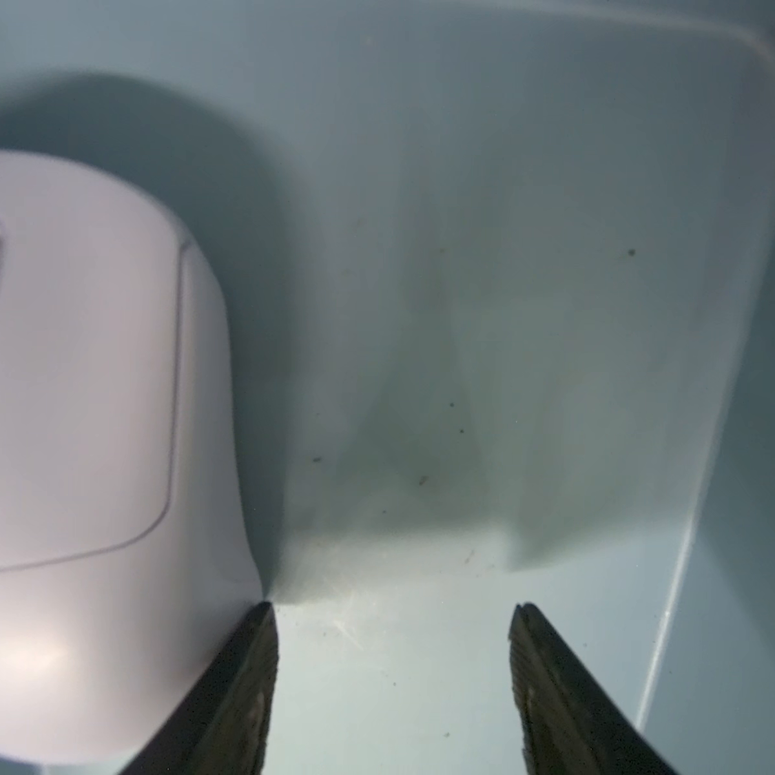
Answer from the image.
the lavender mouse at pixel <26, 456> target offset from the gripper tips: left: 5.0 centimeters, up: 5.3 centimeters and back: 1.4 centimeters
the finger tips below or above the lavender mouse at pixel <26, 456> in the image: below
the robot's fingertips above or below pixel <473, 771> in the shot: above
